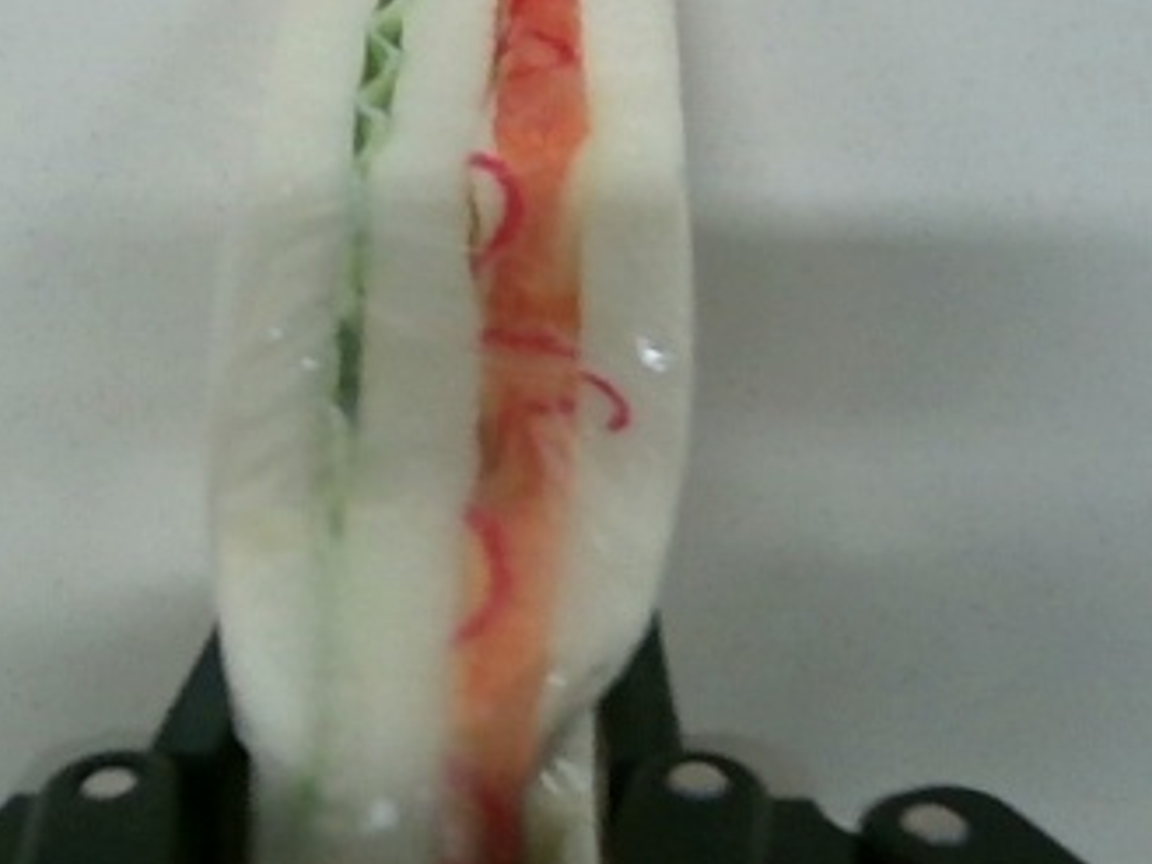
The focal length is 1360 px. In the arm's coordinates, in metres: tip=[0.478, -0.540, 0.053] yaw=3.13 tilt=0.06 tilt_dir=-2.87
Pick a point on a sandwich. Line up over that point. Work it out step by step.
Sandwich: at (453, 390)
Spot straight below the gripper: (448, 669)
Gap right in the picture ≈ 0.002 m
Gap up in the picture ≈ 0.041 m
Picture right, in the arm's axes = (cos(yaw), sin(yaw)) = (cos(3.13), sin(3.13)) = (-1.000, 0.012)
Picture up, in the arm's axes = (-sin(yaw), cos(yaw)) = (-0.012, -1.000)
Move = gap right · picture right + gap up · picture up = 0.002 · (-1.000, 0.012) + 0.041 · (-0.012, -1.000) = (-0.002, -0.041) m
New position = tip + move = (0.478, -0.540) + (-0.002, -0.041) = (0.476, -0.581) m
Length of the move = √((-0.002)² + (-0.041)²) = 0.041 m
Lined up already (within 0.02 m)? 0.041 ≥ 0.02, so no
